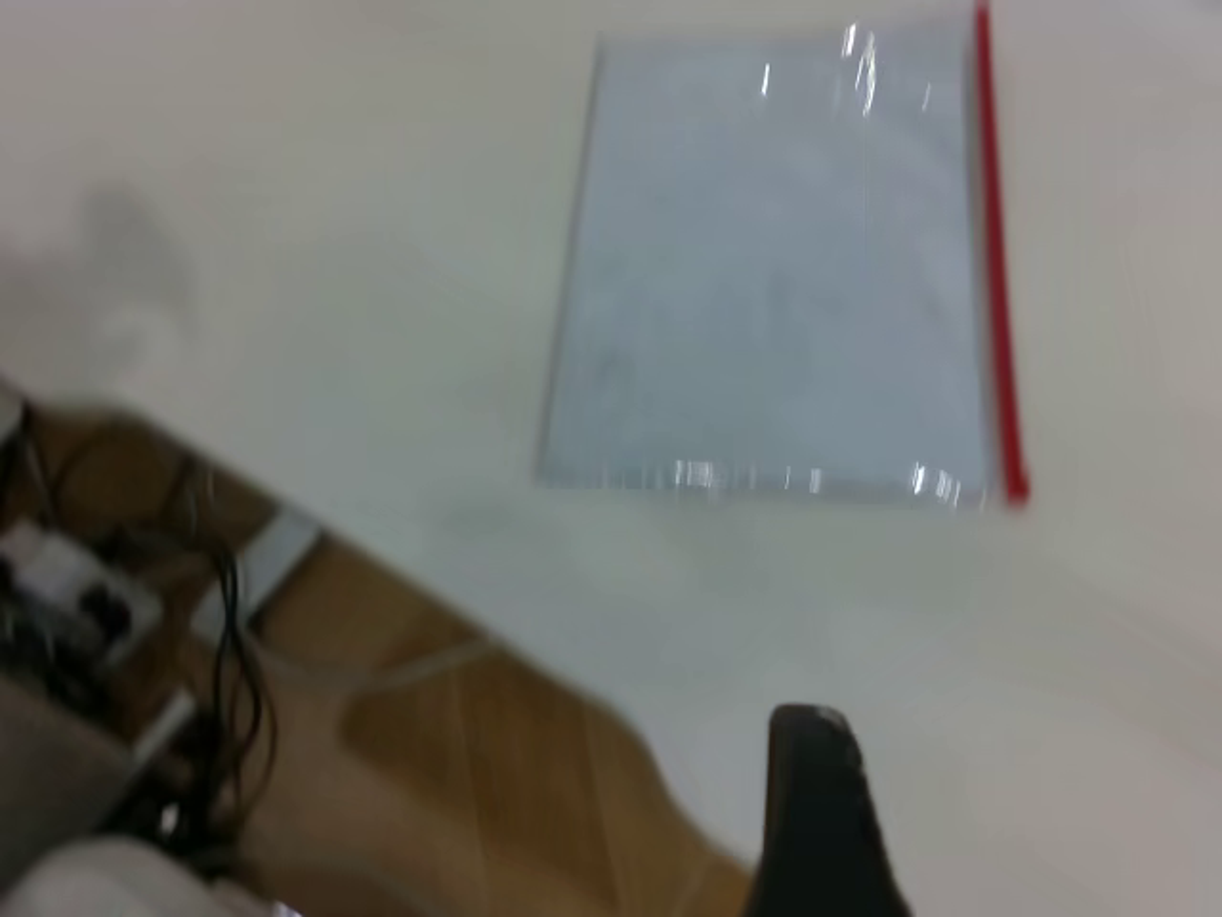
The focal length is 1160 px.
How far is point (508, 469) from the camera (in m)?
0.575
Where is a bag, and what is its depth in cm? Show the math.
Pixel: (774, 268)
Edges: (562, 288), (1000, 252)
Span in pixels = sqrt((1000 - 562)^2 + (288 - 252)^2) = 439 px
Physical span ≈ 22.9 cm
Depth = focal length * physical span / span in pixels = 1160 * 22.9 / 439 = 60.5 cm
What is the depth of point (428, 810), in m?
1.331
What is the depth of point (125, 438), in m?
1.572
